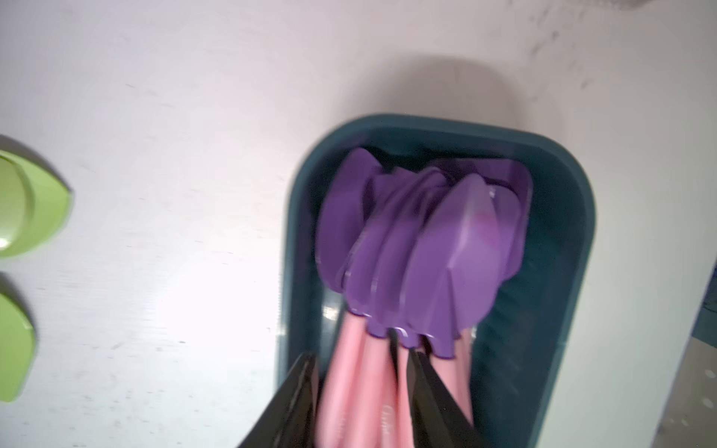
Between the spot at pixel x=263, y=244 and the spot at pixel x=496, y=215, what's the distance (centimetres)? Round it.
Estimated: 16 centimetres.
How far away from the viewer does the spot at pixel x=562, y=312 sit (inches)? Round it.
6 inches, roughly.
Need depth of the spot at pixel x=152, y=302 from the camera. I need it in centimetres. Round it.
Roughly 20 centimetres.
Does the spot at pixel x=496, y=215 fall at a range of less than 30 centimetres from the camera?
Yes.
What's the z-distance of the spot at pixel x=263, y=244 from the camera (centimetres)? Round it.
Maybe 20 centimetres.
